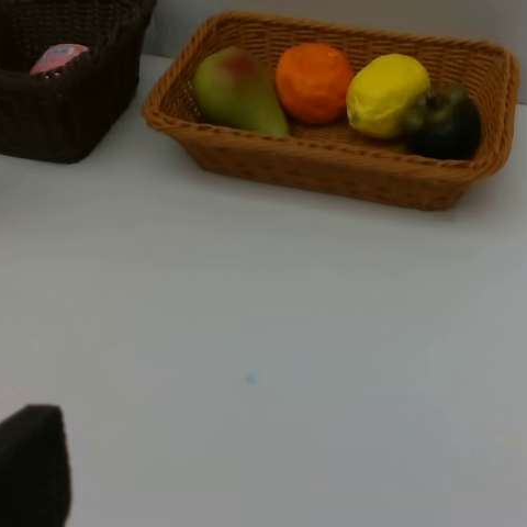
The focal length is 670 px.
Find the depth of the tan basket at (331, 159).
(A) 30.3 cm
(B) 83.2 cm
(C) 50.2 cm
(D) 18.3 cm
C
